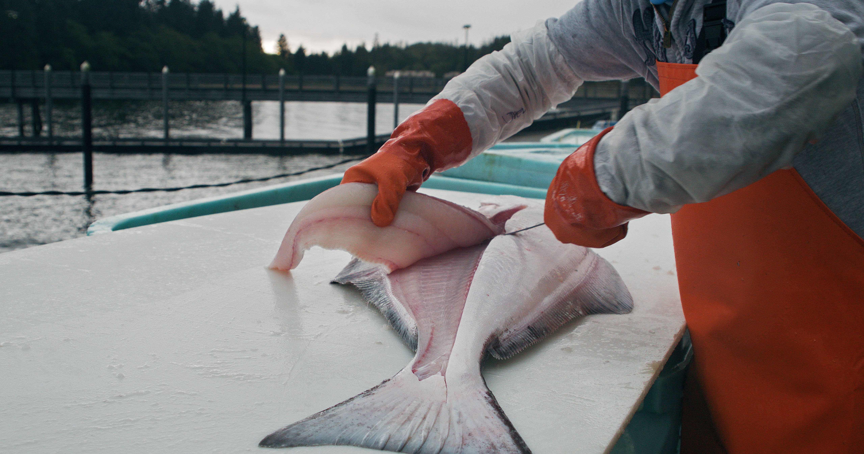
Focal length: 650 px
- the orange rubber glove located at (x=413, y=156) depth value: 101.3 centimeters.
